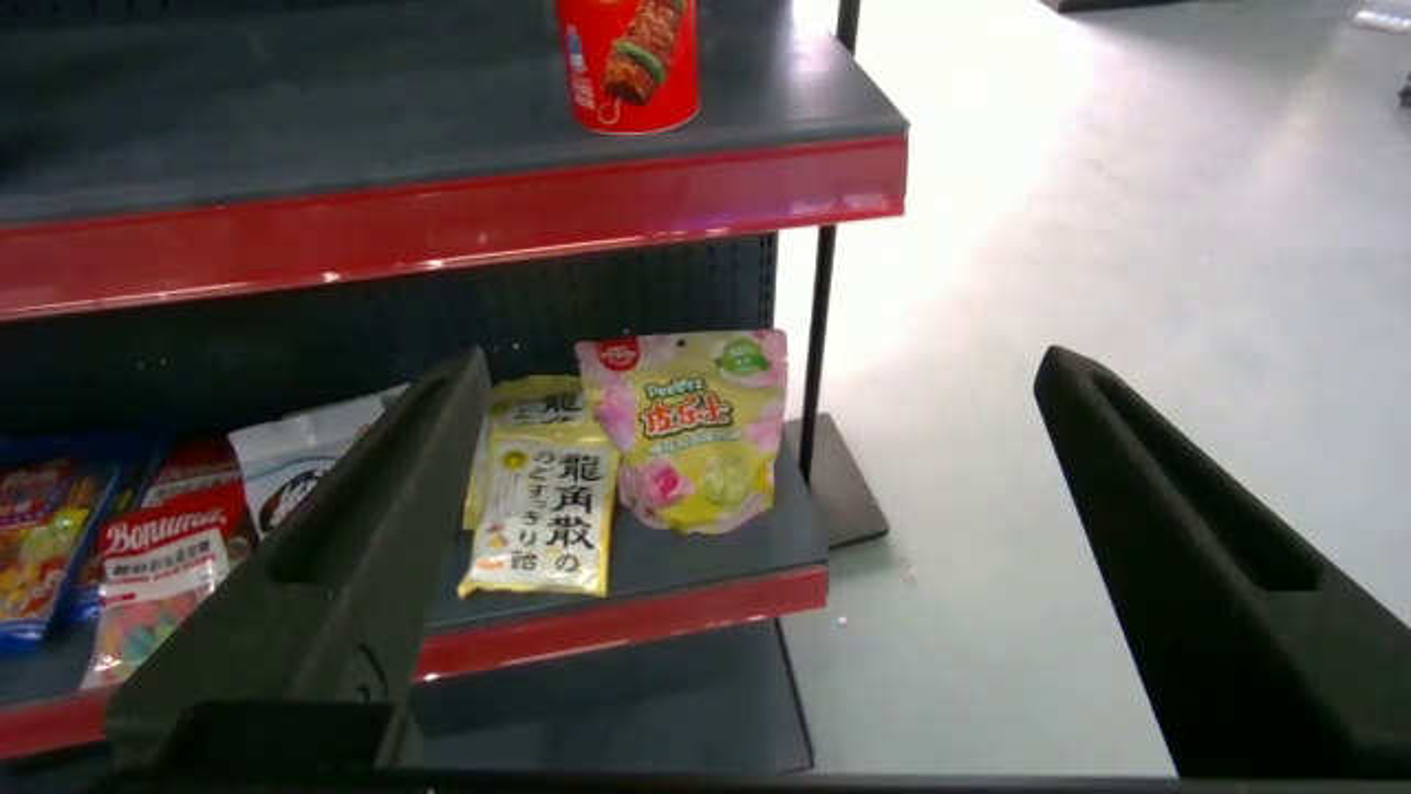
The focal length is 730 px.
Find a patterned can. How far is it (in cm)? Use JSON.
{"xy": [629, 36], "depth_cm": 33.1}
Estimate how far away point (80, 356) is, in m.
0.713
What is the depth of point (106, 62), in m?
0.465
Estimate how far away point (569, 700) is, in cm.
103.5
